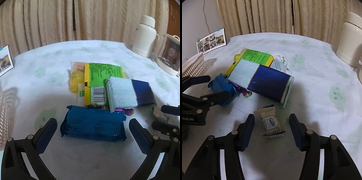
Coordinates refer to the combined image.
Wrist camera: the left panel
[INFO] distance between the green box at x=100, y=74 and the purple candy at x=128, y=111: 8.1 centimeters.
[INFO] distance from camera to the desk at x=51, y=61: 30.0 centimeters.
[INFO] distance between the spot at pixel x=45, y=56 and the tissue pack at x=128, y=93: 39.1 centimeters.
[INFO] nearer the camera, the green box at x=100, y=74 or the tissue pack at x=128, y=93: The tissue pack.
